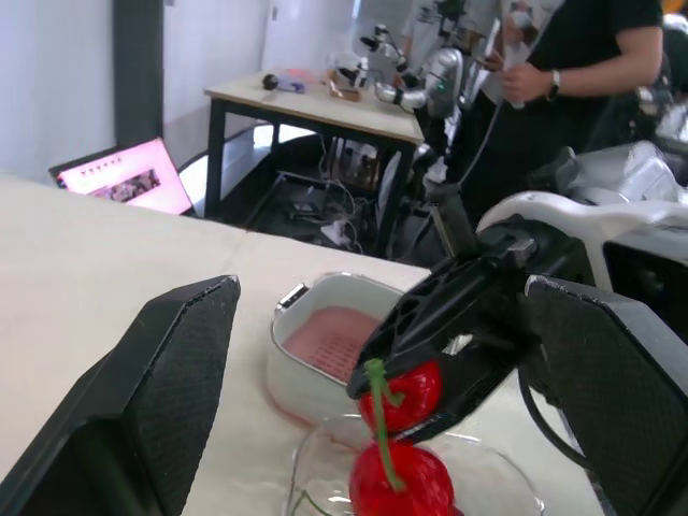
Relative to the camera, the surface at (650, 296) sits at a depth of 13 cm.
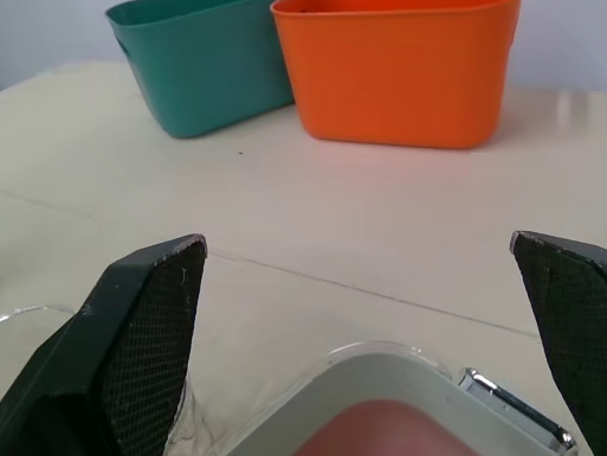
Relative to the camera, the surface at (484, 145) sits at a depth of 49 cm.
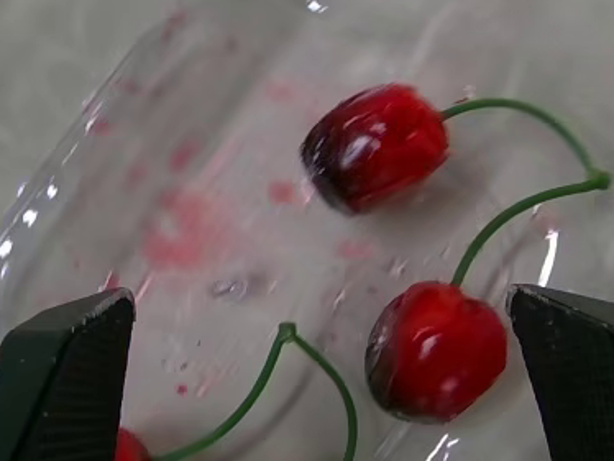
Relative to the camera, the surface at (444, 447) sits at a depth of 15 cm.
